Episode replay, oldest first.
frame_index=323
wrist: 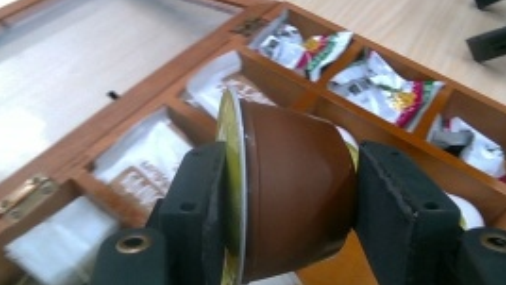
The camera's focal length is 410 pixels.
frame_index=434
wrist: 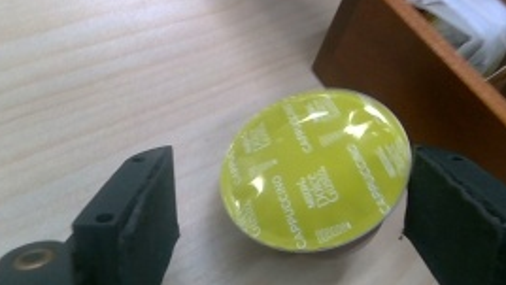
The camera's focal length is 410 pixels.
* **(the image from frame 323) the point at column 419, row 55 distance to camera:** 36.5 centimeters.
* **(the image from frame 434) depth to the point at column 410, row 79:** 13.3 centimeters.
